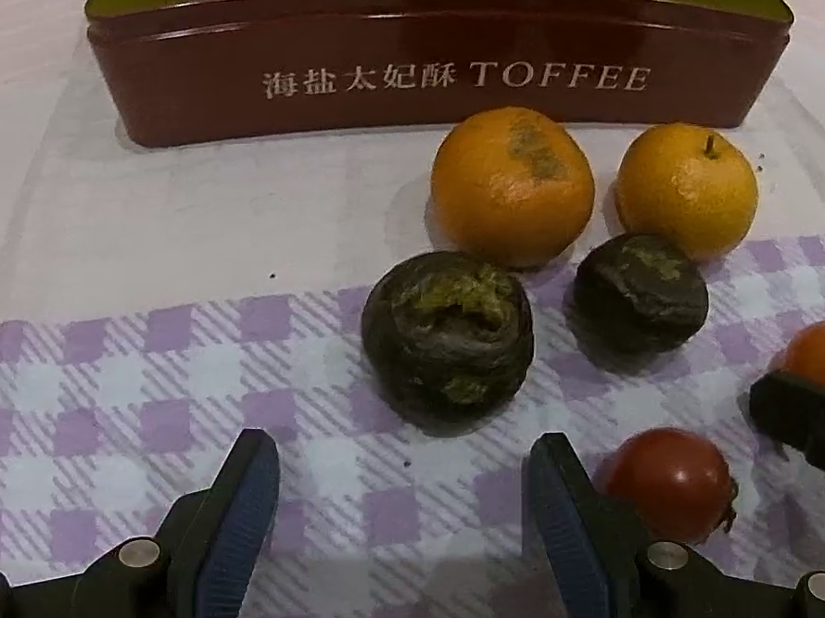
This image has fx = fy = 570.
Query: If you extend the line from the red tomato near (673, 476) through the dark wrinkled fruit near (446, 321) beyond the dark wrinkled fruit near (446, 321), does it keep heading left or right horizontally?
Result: left
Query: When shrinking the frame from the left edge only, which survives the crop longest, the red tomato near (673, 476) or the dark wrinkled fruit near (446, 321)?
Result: the red tomato
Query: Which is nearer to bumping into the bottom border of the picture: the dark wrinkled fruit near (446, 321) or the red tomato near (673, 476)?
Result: the red tomato
